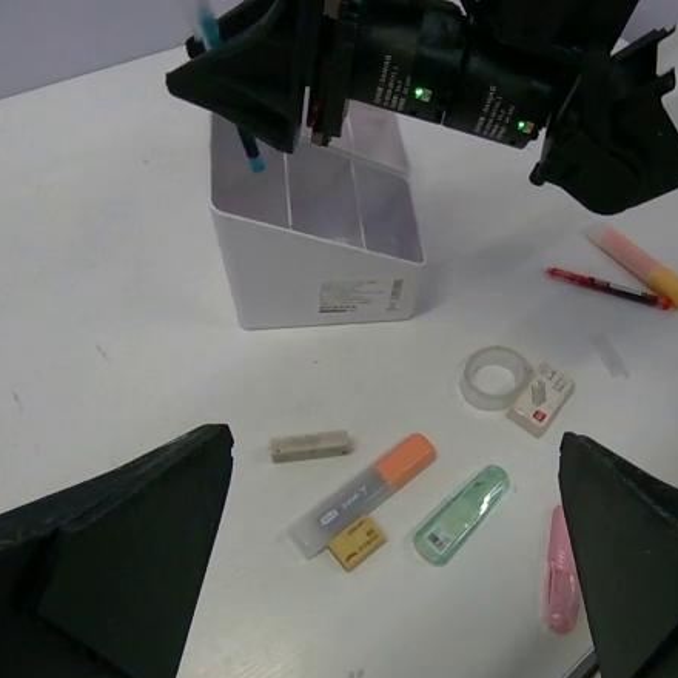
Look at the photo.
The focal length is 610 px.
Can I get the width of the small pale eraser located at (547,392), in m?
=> 0.030 m
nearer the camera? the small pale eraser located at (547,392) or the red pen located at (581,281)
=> the small pale eraser
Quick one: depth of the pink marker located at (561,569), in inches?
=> 16.0 in
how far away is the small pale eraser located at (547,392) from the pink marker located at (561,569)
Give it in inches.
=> 5.2 in
